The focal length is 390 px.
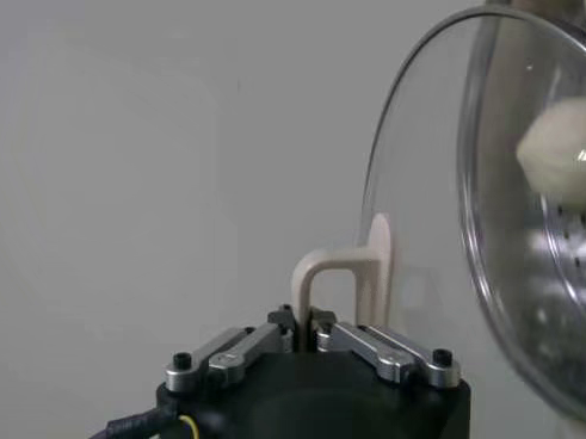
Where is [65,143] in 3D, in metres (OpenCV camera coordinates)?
(-0.331, -0.110, 0.554)

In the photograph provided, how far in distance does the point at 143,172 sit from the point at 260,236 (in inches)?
7.57

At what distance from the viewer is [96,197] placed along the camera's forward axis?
0.563 meters

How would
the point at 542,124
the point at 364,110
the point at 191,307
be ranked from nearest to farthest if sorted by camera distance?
the point at 542,124 → the point at 364,110 → the point at 191,307

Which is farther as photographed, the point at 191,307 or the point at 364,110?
the point at 191,307

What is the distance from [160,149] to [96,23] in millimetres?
194

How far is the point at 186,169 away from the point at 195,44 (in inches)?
6.76

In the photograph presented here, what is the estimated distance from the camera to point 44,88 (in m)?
0.546

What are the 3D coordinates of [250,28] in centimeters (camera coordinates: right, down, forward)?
(-5.9, -25.9, 52.9)

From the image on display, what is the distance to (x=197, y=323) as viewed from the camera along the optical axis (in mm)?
585

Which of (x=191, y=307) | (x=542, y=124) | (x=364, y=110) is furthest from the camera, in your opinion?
(x=191, y=307)

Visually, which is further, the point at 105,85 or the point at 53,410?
the point at 53,410

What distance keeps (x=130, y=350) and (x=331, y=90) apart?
1.593 ft

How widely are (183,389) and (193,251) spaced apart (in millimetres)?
439

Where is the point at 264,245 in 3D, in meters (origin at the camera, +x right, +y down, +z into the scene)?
(-0.042, 0.037, 0.567)

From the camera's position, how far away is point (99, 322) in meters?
0.588

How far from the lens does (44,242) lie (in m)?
0.573

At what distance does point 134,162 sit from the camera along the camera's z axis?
556 mm

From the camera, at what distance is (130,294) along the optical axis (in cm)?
58.1

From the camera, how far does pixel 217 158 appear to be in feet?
1.814

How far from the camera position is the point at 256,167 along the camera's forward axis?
55.3cm

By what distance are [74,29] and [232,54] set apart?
0.225 m

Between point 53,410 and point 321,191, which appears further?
point 53,410
